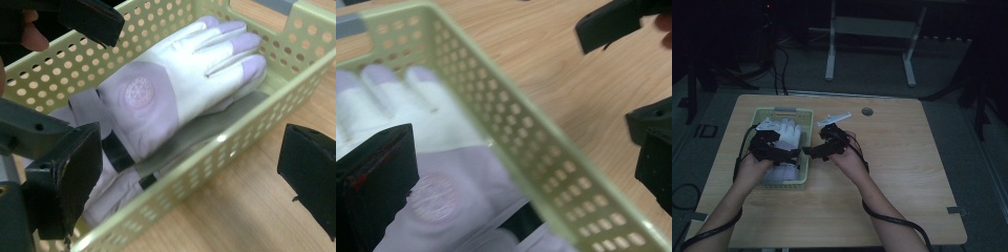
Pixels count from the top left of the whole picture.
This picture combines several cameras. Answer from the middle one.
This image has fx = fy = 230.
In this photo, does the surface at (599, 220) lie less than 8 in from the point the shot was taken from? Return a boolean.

True

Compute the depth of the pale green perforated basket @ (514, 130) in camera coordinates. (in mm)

Approx. 199 mm

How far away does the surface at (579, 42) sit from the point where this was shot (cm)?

Approx. 15.8 cm

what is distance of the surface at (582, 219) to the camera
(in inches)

Approx. 6.9 in

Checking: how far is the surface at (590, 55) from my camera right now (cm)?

Approx. 34.6 cm

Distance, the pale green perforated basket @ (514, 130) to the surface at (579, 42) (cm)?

Approx. 8.7 cm

